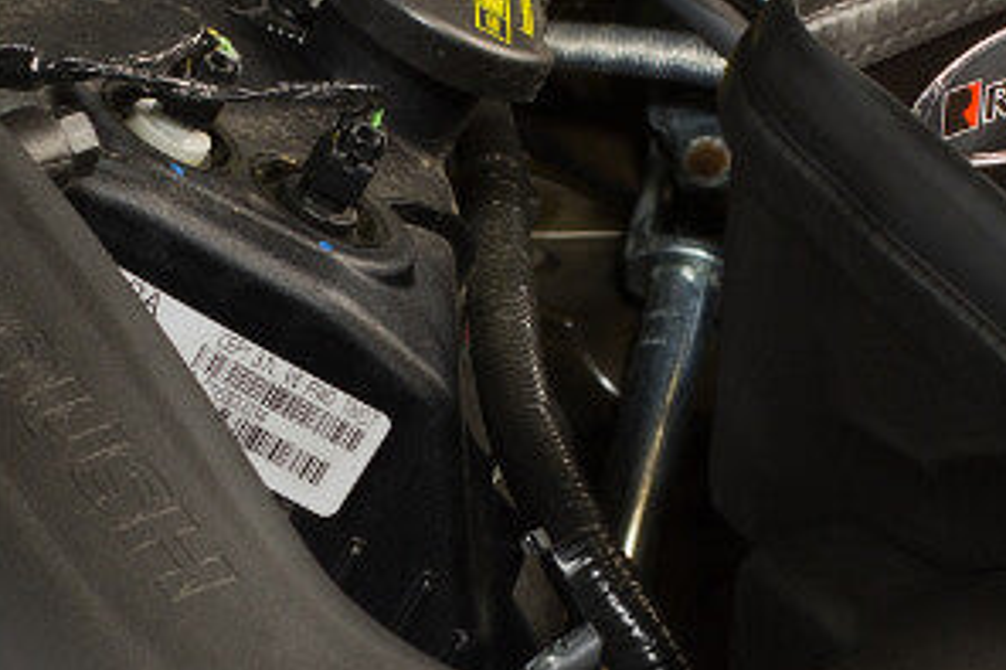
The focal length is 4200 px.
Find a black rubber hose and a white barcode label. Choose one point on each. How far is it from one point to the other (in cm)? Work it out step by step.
Black rubber hose: pixel (542, 423), depth ≈ 126.8 cm
White barcode label: pixel (273, 406), depth ≈ 117.3 cm
Difference in the image plane ≈ 6.7 cm
Depth difference = 126.8 - 117.3 = 9.5 cm
Straight-line distance = √(difference in the image plane² + depth difference²) = √(6.7² + 9.5²) = 11.6 cm
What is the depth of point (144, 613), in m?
0.902
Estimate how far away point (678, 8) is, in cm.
144.9
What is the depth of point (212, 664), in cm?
90.0
